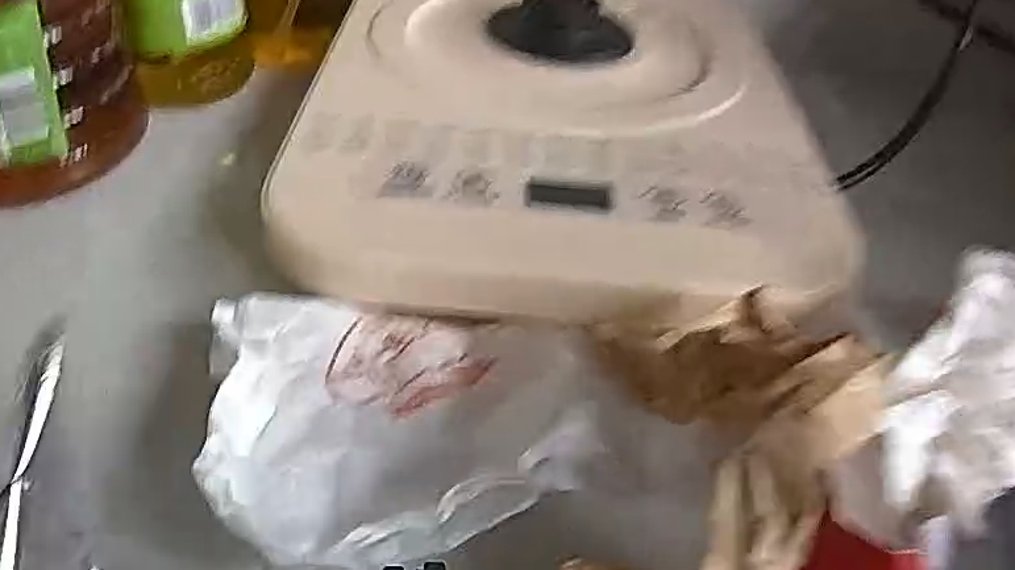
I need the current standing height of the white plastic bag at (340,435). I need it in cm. 2.9
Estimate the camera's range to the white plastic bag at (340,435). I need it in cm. 17.9
